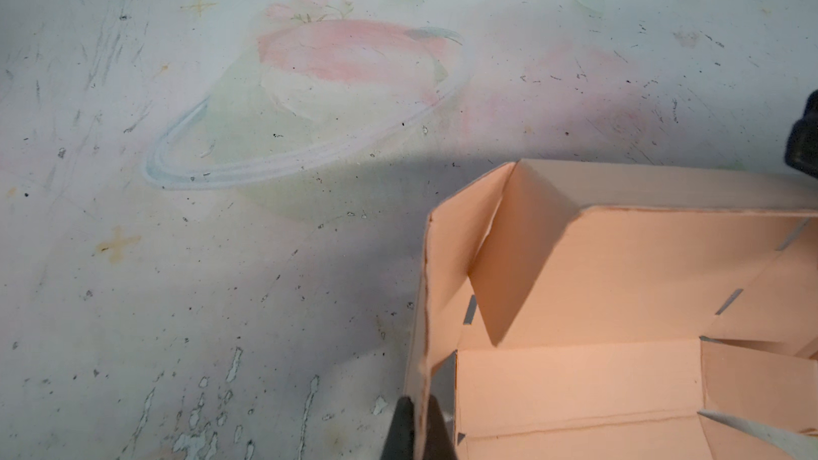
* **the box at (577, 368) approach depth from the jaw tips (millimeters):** 67
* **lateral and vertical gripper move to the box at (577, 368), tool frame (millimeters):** right: 88 / down: 70
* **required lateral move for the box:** right
